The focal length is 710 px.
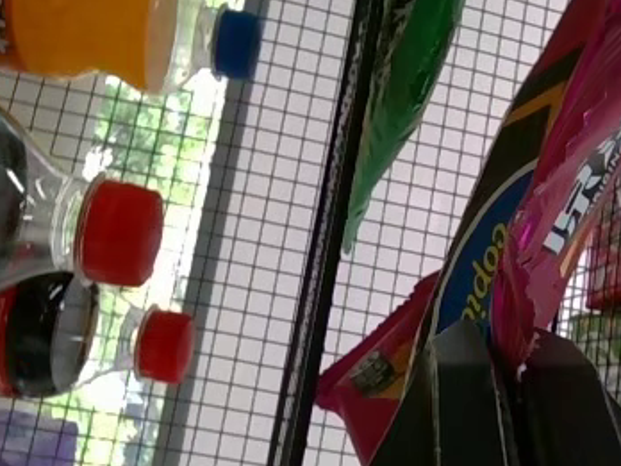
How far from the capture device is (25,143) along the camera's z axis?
21.2 cm

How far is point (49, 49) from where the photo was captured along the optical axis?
31.2 cm

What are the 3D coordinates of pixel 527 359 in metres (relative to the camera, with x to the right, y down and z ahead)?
(0.024, 0.014, 0.074)

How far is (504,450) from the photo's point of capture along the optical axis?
63 millimetres

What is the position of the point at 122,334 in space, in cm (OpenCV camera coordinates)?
(-7.9, 4.3, 30.2)

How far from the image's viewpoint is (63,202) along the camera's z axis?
21.2 centimetres

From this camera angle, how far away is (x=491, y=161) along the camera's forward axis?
0.13 m

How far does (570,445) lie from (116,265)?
17.7 cm

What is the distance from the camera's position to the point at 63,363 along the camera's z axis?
0.939 ft

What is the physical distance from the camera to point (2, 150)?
203 mm

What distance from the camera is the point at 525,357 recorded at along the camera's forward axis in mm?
74

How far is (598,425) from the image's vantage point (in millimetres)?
64

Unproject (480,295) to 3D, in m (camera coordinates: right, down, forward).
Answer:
(0.028, 0.010, 0.112)
